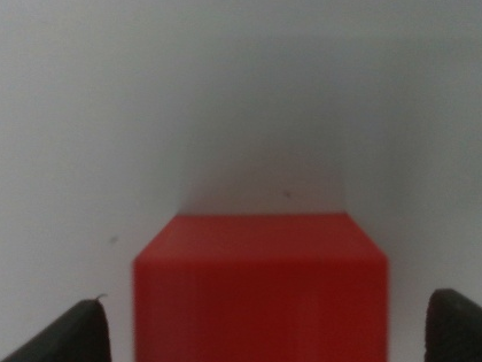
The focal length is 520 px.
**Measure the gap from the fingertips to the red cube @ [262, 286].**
Close to 0.5in.

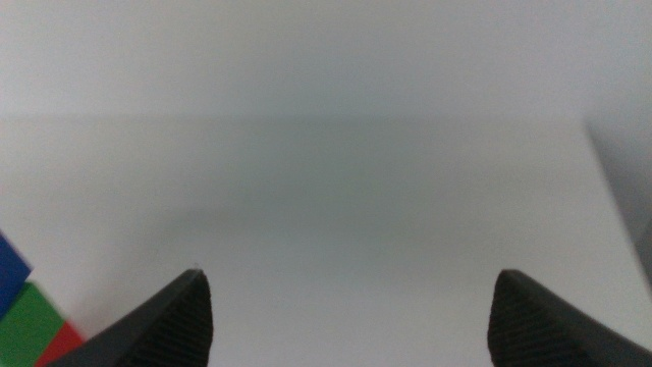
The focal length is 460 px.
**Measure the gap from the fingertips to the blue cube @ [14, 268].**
Close to 11.3in.

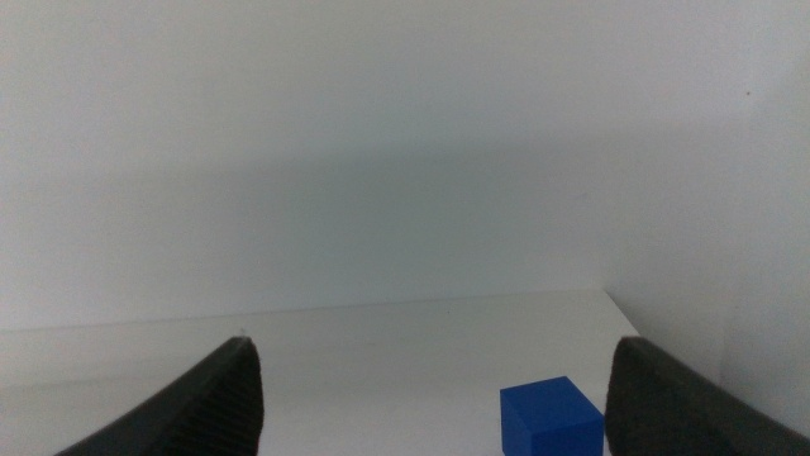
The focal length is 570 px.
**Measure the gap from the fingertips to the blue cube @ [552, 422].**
Close to 9.7in.

